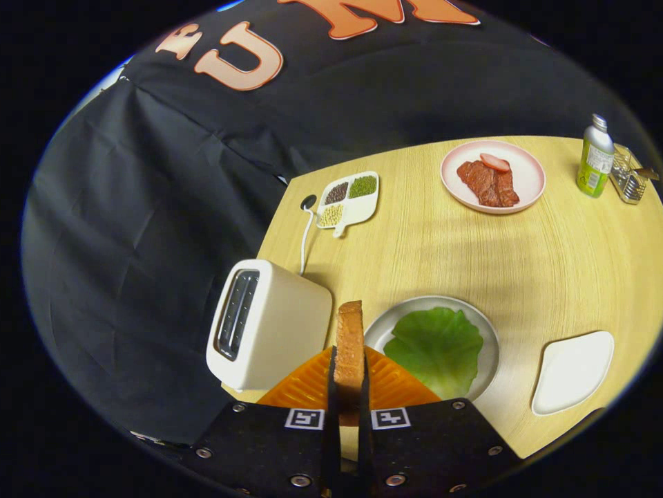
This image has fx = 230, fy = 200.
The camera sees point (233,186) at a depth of 34.0in.
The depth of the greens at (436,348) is 9.3in.
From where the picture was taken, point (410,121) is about 19.5in away.
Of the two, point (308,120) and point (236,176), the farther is point (236,176).
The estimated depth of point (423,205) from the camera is 15.4in.
